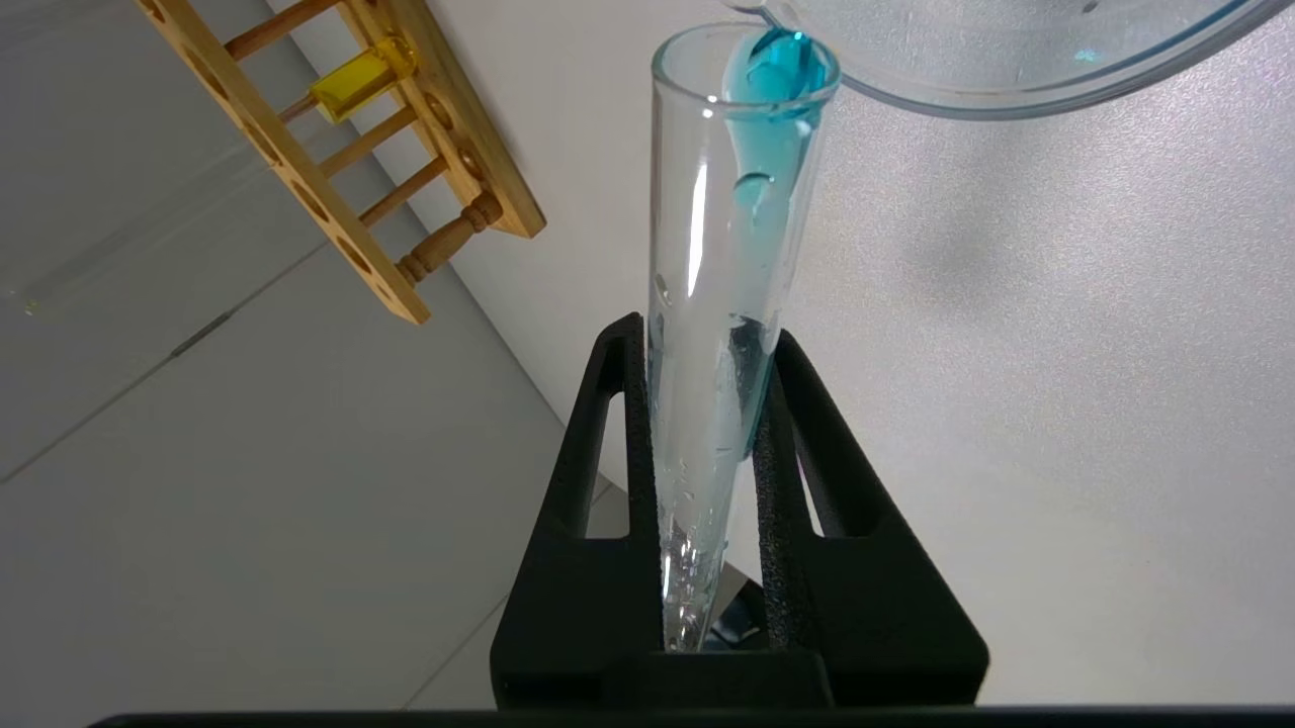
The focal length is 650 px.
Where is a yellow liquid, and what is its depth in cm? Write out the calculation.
Position in the image: (366, 77)
Opposite edges: (321, 106), (408, 47)
Size in pixels = √((408 - 321)² + (106 - 47)²) = 105 px
Actual size ≈ 4.7 cm
Distance from the camera = focal length × actual size / size in pixels = 650 × 4.7 / 105 = 29.1 cm
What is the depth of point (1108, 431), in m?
0.17
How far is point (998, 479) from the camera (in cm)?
22.5
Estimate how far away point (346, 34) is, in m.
0.36
